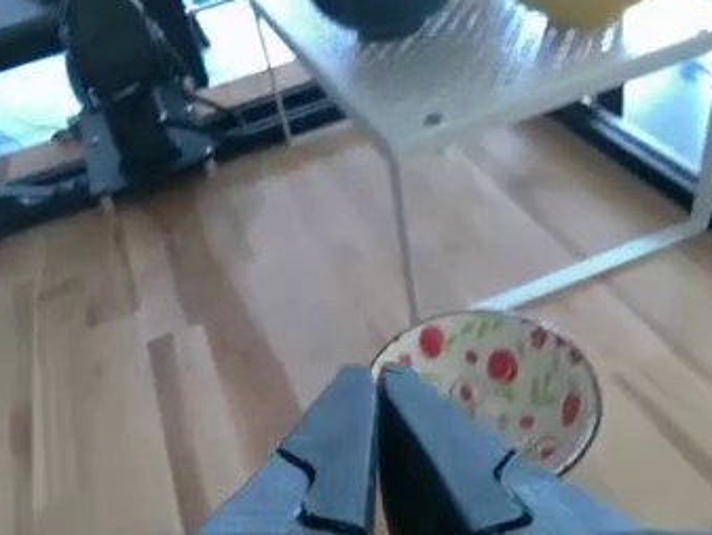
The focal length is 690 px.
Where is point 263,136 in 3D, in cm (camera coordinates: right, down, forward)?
(-9.7, -13.4, 70.2)

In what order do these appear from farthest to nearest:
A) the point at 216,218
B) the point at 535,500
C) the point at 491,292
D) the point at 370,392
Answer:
1. the point at 216,218
2. the point at 491,292
3. the point at 370,392
4. the point at 535,500

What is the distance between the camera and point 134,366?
1.607 feet

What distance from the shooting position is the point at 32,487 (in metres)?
0.420

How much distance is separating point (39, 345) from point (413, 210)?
1.054 ft

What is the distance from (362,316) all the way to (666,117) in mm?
1910

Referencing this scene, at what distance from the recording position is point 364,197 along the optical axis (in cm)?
60.8

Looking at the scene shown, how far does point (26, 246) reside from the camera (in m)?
0.633

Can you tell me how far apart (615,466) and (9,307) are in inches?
18.88

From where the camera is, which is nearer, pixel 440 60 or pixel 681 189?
pixel 440 60

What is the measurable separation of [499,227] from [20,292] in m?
0.410

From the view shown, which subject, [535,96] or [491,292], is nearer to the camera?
[535,96]

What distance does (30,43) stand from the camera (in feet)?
3.217

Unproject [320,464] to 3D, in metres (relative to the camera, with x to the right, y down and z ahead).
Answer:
(-0.004, 0.020, 0.071)

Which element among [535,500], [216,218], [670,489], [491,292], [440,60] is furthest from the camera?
[216,218]

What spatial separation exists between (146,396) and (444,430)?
41.9cm

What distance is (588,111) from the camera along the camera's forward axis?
0.635 meters

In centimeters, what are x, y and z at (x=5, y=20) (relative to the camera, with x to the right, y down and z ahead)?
(-51.5, -36.2, 97.2)

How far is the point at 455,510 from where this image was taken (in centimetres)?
6.5

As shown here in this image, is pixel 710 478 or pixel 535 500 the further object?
pixel 710 478

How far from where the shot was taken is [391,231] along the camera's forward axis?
565 mm

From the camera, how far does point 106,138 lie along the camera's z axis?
70.6cm

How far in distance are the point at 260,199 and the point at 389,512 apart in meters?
0.554
